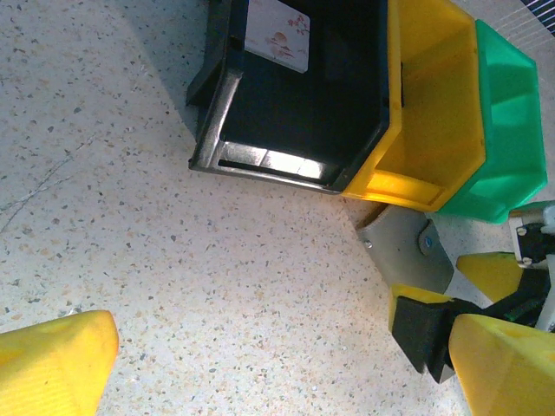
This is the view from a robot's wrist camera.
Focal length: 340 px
1. What's the move from fingertips to the card located at (277, 35), per gripper axis?
I'd say 1 cm left, 7 cm up and 25 cm forward.
